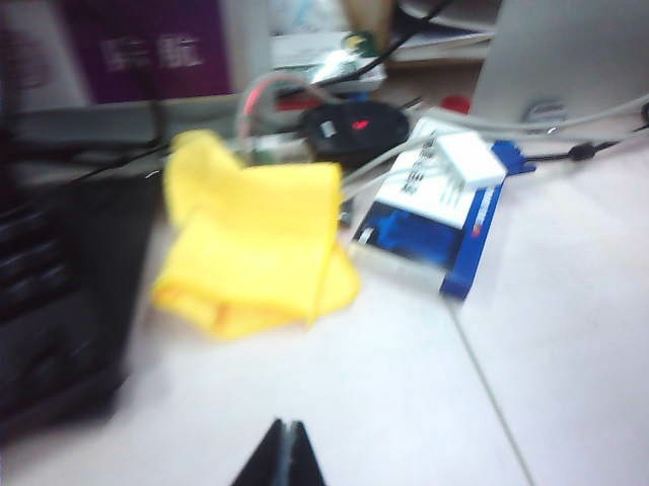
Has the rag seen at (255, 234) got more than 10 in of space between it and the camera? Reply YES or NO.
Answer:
YES.
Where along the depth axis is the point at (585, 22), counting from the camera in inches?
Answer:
Around 16.4 in.
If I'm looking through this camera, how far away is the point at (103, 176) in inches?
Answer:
Around 15.7 in.
